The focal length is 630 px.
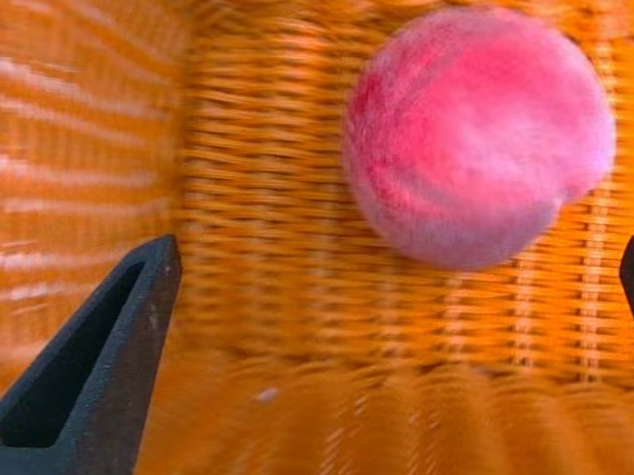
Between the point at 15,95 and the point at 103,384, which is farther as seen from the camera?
the point at 15,95

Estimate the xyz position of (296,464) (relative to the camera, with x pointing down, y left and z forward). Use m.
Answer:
(0.062, 0.006, 0.168)

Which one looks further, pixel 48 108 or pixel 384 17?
pixel 384 17

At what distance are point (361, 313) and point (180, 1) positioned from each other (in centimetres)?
12.1

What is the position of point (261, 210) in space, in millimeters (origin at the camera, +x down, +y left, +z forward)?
(-9, 19, 223)

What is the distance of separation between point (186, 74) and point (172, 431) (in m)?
0.123

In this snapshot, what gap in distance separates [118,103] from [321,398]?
11.3 centimetres

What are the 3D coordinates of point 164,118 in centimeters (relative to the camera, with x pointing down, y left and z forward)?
(-4.0, 5.2, 22.1)

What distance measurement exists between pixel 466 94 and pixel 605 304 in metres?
0.095

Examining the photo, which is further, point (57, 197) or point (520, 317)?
point (520, 317)

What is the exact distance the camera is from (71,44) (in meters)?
0.186

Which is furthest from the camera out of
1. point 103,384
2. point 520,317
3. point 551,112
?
point 520,317

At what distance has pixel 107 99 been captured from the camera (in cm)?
19.9

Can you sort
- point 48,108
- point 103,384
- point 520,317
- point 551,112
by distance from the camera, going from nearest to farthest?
point 103,384, point 551,112, point 48,108, point 520,317

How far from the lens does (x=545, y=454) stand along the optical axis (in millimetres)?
168

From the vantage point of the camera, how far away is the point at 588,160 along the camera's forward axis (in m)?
0.163

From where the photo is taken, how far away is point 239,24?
0.226 m

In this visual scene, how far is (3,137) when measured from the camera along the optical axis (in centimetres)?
16.9

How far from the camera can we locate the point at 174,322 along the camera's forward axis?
0.727ft

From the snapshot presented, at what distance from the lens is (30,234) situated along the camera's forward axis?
0.572 ft

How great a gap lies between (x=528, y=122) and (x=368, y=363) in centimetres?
9.8

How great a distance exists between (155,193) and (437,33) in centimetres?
10.6

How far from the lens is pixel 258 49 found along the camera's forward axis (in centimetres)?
22.6
